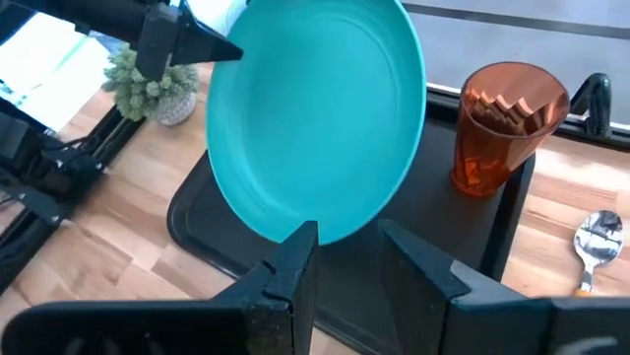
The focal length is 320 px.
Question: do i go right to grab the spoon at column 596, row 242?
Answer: yes

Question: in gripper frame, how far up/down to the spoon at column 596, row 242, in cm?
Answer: Go 13.7 cm down.

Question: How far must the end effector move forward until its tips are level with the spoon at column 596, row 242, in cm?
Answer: Close to 21.4 cm.

